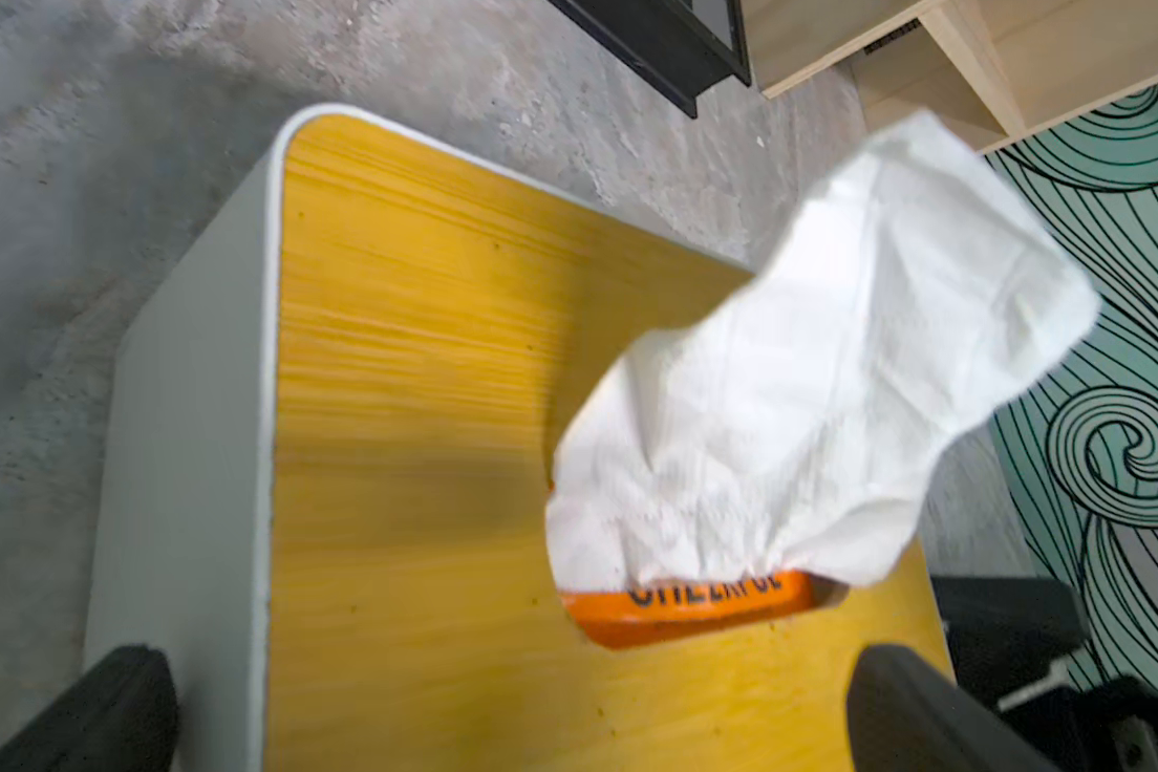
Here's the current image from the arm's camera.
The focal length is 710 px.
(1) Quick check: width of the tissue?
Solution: 3.5 in.
